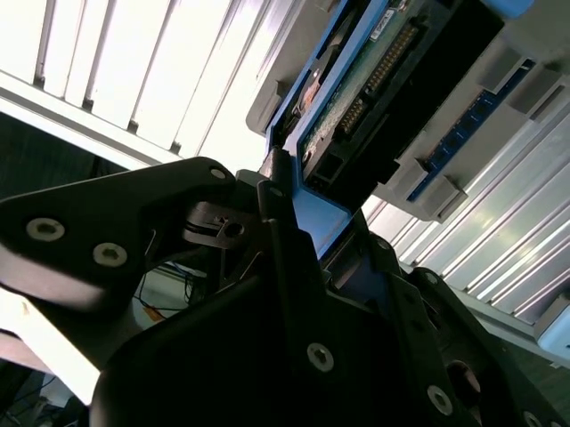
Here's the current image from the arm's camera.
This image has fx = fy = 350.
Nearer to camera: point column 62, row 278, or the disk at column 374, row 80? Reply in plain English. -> Of point column 62, row 278 and the disk at column 374, row 80, nearest the camera position is point column 62, row 278.
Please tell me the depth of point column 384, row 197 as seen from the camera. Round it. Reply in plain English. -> Measured from the camera, point column 384, row 197 is 0.33 meters away.
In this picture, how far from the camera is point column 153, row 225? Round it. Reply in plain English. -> From where the picture was taken, point column 153, row 225 is about 0.09 meters away.
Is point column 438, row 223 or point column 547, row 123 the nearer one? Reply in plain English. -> Depth-wise, of point column 438, row 223 and point column 547, row 123, the nearer is point column 547, row 123.
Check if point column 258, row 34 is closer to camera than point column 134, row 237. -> no
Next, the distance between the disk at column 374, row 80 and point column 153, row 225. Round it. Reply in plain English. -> The disk at column 374, row 80 and point column 153, row 225 sit about 0.08 meters from each other.
